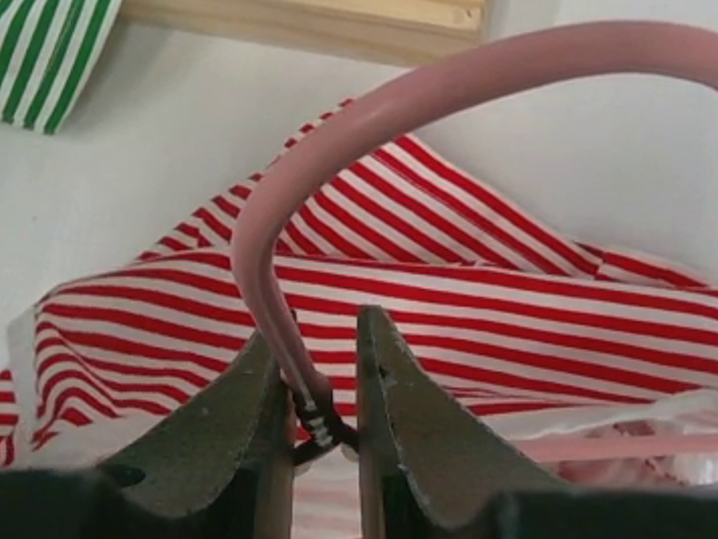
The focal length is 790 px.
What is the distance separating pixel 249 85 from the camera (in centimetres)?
36.8

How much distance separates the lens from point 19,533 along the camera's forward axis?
1.31 inches

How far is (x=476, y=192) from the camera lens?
1.053ft

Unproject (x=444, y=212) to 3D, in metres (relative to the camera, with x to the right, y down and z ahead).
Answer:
(0.035, -0.023, 0.322)

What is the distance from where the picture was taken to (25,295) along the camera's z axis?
14.55 inches

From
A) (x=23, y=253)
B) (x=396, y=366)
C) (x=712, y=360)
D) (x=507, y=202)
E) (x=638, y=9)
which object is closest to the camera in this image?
(x=396, y=366)

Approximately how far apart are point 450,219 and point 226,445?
246 millimetres

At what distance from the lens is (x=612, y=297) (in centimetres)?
28.5

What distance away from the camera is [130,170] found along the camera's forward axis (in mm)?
370

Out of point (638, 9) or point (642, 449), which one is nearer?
point (642, 449)

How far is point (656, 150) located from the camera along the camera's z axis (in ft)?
1.108

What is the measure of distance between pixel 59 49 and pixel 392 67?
0.481ft

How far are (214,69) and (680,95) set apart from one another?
0.212 m

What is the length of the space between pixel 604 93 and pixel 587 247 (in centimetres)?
7.0

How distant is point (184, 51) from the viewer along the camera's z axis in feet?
1.229

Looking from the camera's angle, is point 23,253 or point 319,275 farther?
point 23,253

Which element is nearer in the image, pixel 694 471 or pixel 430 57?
pixel 694 471

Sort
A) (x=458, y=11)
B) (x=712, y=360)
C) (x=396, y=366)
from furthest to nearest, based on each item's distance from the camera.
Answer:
(x=458, y=11) > (x=712, y=360) > (x=396, y=366)

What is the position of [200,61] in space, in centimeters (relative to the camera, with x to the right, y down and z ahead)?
(-7.6, -10.0, 37.3)

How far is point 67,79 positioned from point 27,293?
0.339 feet

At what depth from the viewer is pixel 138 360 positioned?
0.906 feet

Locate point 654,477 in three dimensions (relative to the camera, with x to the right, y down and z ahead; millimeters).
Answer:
(102, 71, 277)

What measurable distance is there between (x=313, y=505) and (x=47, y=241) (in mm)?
188
